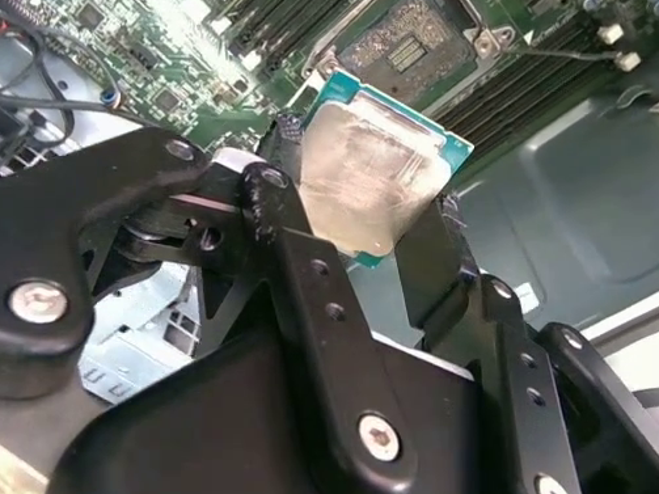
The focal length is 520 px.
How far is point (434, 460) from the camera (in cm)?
7.2
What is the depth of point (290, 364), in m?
0.073
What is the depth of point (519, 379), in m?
0.087
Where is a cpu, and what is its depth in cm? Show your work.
Location: (367, 180)
Edges: (303, 137), (424, 207)
Apparent size = sqrt((424 - 303)^2 + (207 - 137)^2) = 140 px
True size ≈ 4.0 cm
Depth = focal length * true size / apparent size = 520 * 4.0 / 140 = 14.9 cm
